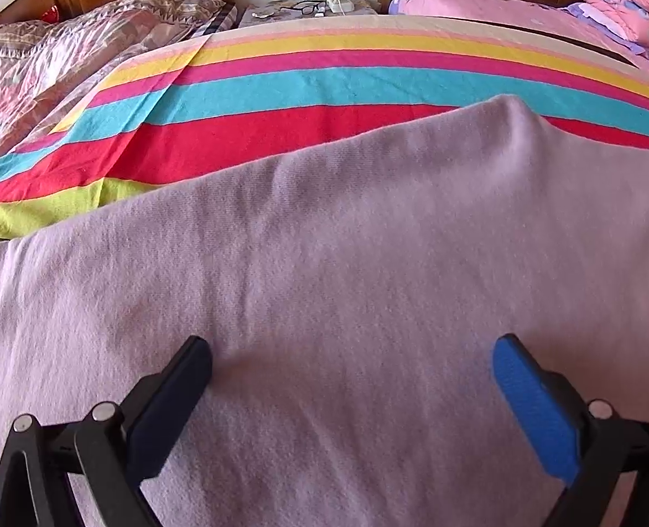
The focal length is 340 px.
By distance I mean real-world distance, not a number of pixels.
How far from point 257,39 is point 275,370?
285 millimetres

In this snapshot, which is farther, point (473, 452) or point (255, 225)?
point (255, 225)

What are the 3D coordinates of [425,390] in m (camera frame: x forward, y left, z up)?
(0.102, -0.032, -0.042)

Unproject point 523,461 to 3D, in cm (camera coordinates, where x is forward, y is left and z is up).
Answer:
(8.6, -6.4, -6.8)

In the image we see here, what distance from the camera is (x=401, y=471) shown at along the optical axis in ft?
0.297

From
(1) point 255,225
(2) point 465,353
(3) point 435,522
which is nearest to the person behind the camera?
(3) point 435,522

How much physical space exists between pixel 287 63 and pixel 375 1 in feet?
4.194

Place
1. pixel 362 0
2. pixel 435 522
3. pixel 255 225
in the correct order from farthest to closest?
pixel 362 0 → pixel 255 225 → pixel 435 522

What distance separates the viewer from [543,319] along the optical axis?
0.108 metres

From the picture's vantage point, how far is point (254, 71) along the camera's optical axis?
0.738ft

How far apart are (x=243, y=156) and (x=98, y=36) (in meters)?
1.086

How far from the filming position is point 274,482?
0.092 meters

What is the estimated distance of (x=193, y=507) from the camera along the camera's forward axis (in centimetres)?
8.7

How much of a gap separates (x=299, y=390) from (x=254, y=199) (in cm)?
7.8

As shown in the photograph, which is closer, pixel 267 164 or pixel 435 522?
pixel 435 522

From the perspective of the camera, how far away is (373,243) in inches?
5.05

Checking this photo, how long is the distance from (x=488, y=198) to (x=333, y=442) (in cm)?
11.4

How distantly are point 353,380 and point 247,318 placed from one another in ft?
0.139

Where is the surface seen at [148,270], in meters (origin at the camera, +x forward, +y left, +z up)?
(0.128, 0.073, -0.004)

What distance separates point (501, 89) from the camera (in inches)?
7.96

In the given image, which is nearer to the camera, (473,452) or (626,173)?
(473,452)

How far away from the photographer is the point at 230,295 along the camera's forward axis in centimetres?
12.2

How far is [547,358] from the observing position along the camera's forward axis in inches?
4.01
